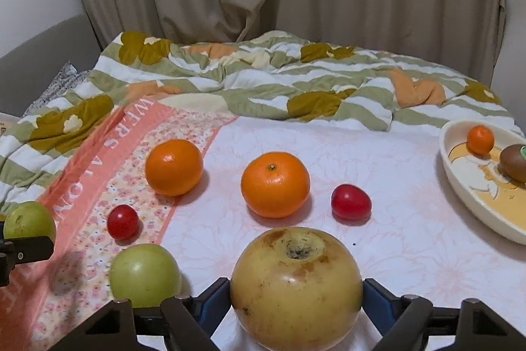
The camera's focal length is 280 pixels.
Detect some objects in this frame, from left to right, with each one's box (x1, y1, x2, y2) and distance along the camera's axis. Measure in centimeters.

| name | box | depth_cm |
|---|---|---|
| red cherry tomato | [107, 204, 139, 240] | 21.8 |
| red cherry tomato | [331, 184, 372, 220] | 22.8 |

